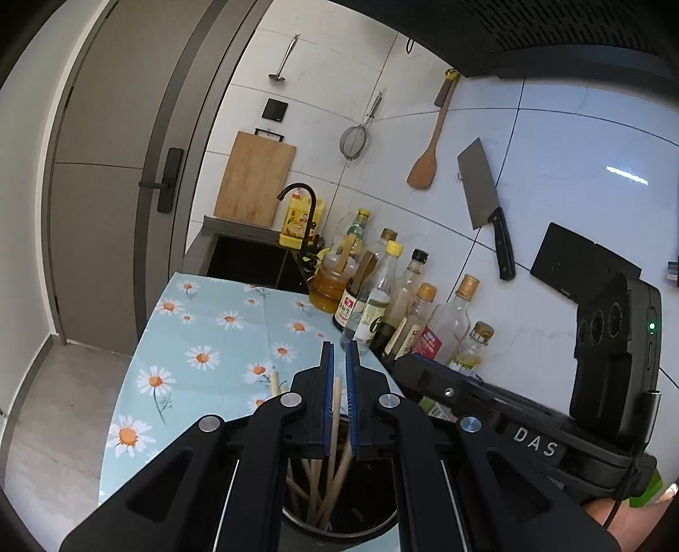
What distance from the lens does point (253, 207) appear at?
1026 millimetres

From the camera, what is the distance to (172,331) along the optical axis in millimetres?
404

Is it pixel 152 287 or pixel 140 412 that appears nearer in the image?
pixel 140 412

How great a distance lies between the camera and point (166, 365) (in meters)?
0.33

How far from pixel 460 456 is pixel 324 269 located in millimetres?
630

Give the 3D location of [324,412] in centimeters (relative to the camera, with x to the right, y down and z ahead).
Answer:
(-0.6, 4.2, 7.8)

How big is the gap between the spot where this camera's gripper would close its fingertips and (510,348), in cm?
35.5

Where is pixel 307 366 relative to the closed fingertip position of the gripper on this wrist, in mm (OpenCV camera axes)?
(-62, 118, 340)

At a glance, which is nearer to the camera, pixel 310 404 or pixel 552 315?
pixel 310 404

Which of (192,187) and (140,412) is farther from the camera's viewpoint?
(192,187)

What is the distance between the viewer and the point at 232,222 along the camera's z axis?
102.4 cm

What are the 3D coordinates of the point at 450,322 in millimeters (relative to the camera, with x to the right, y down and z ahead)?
(184, 65, 411)

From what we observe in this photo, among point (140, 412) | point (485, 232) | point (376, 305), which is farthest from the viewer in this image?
point (376, 305)

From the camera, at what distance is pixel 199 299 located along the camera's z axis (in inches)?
20.82

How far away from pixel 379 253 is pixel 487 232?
0.24 meters

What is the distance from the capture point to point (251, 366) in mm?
416

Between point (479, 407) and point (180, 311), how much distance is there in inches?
21.25

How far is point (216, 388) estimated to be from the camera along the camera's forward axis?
0.34 meters

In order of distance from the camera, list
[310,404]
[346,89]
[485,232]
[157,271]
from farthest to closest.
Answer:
[157,271] → [346,89] → [485,232] → [310,404]

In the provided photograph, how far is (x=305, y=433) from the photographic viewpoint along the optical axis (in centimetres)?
6.9

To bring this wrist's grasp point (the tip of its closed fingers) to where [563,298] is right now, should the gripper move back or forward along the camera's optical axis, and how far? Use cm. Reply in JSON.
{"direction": "forward", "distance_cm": 14.7}

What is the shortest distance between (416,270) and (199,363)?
0.45 metres

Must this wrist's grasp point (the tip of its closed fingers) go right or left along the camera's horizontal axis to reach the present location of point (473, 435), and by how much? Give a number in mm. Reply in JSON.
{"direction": "right", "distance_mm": 38}

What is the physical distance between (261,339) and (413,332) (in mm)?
299

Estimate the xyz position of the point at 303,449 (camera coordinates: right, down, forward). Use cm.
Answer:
(-1.1, 4.9, 6.6)

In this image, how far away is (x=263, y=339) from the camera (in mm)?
497

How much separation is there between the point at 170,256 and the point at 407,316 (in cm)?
106.4
